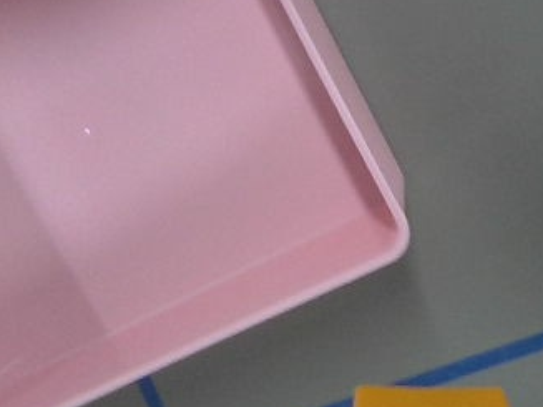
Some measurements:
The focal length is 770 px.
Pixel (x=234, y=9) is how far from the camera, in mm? 426 mm
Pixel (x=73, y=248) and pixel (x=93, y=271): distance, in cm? 1.8 cm
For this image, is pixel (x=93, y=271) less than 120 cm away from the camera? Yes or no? yes
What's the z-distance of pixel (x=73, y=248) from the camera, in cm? 48.3 cm
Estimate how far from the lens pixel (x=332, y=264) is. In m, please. 0.365 m
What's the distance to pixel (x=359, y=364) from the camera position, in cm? 45.2 cm
